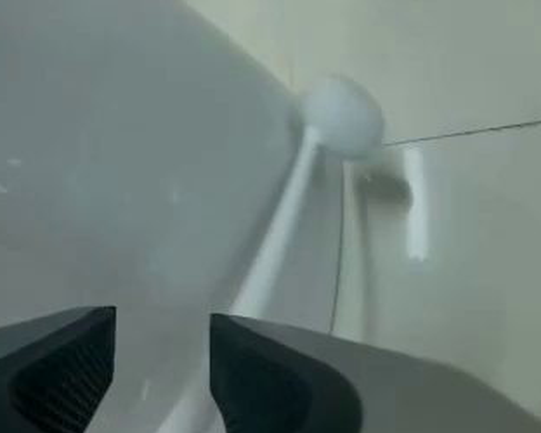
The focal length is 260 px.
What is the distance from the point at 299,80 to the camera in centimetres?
59.5

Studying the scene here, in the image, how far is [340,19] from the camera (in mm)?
549

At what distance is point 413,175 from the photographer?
0.426 meters

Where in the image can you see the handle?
(290,215)

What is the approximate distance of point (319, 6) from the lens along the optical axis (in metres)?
0.587

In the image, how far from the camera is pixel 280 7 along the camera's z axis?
667 millimetres

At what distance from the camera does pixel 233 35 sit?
0.765 metres

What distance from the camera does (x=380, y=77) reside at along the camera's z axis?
48.9cm

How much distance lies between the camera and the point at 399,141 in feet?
1.505
